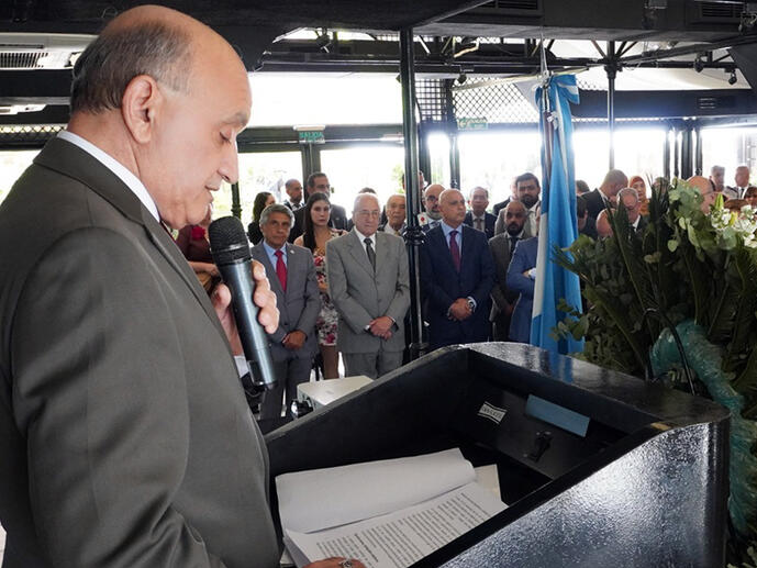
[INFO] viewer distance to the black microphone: 1.58 meters
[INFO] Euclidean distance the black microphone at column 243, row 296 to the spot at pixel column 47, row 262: 0.29 meters
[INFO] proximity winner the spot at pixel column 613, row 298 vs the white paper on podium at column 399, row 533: the white paper on podium at column 399, row 533
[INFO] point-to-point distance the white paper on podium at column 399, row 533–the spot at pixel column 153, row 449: 0.29 meters
